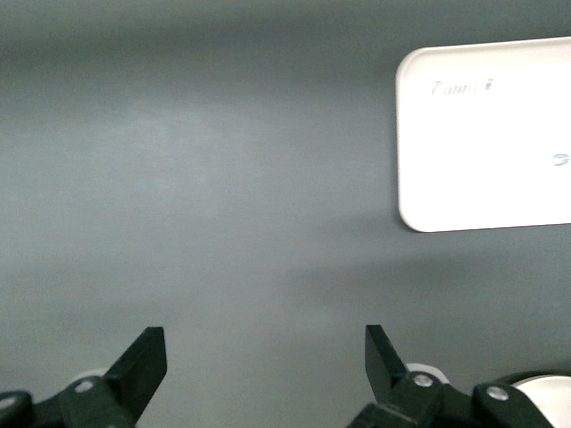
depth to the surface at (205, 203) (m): 0.45
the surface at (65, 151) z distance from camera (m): 0.44
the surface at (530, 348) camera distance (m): 0.47
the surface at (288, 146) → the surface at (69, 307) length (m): 0.37
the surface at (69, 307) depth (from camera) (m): 0.48
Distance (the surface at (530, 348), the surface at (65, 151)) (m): 0.67
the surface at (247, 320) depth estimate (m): 0.47
